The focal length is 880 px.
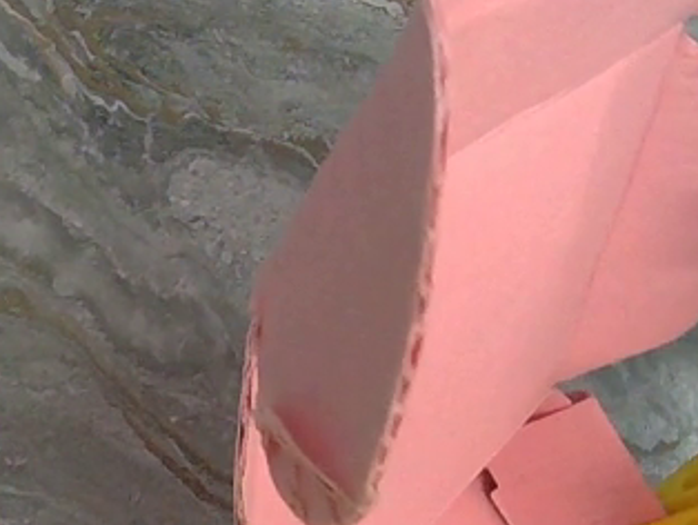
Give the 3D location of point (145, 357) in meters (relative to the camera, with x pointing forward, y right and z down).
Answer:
(0.216, -0.052, 0.024)

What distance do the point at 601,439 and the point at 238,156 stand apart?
0.13 metres

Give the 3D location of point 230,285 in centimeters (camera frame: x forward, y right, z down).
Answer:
(24.2, -3.3, 0.7)

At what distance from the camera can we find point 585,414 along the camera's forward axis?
0.24 m

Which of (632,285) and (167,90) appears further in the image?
(167,90)

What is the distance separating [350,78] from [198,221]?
9.3 cm

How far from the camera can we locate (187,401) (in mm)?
220

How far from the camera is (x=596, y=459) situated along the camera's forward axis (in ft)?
0.81

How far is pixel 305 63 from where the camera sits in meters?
0.30

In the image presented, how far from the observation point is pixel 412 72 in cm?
6.7

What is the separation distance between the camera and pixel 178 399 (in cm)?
21.8

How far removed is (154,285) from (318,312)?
155 mm

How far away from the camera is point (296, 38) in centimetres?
29.8

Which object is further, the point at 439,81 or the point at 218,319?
the point at 218,319

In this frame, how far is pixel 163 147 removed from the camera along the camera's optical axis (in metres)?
0.24

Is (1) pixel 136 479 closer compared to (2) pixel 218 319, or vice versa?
(1) pixel 136 479

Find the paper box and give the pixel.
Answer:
(505, 337)

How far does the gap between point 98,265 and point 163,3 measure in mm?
93
